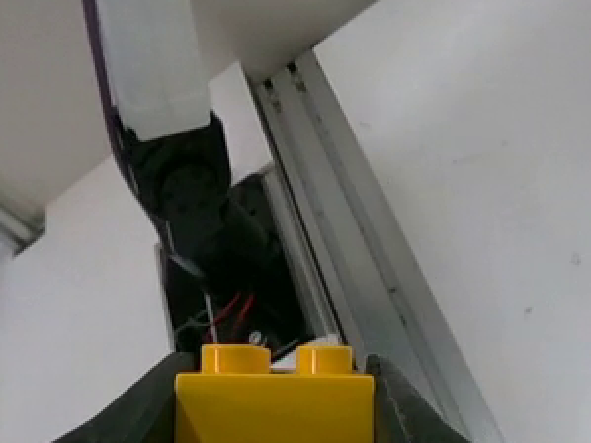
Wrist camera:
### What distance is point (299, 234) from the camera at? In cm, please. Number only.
59.6

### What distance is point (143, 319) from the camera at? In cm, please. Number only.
64.1

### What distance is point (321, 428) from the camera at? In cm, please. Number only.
12.0

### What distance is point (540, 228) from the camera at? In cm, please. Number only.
46.8

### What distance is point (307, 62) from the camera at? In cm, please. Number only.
77.7

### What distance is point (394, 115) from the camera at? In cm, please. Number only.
62.1

